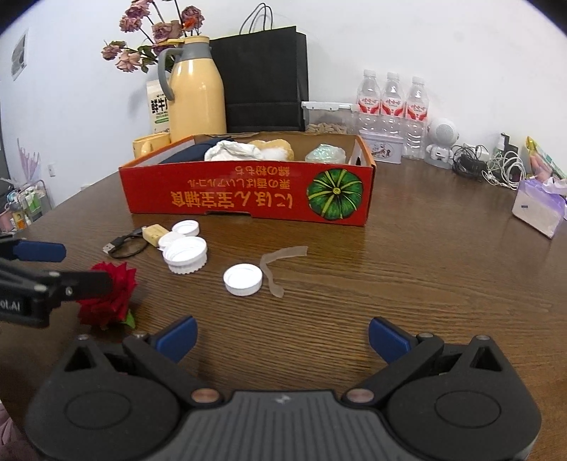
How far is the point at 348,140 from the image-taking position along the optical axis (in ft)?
1.417

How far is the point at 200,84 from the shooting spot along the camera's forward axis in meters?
0.466

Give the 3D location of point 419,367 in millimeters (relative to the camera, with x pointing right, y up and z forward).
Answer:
(40, -33, 66)

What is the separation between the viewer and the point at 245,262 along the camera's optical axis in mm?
234

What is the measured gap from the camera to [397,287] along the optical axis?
203 millimetres

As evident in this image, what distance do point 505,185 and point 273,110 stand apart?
62.4 centimetres

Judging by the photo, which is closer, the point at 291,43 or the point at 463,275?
the point at 463,275

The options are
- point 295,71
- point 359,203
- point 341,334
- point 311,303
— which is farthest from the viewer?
point 295,71

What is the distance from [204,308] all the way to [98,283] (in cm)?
8.1

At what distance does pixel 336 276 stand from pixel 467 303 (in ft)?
0.391

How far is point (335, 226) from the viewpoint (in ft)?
0.941

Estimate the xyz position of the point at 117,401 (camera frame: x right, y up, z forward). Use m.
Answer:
(-0.039, -0.034, 0.046)

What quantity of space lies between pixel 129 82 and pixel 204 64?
1.788ft

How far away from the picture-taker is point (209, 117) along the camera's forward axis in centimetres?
51.5

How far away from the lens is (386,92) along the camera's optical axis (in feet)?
1.769

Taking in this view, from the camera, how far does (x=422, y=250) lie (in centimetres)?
24.6

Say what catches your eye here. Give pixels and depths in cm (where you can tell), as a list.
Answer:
- lone cap (243,279): 20.0 cm
- red rose (109,300): 15.9 cm
- red cardboard box (247,191): 28.4 cm
- tissue pack (538,205)

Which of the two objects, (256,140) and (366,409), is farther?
(256,140)
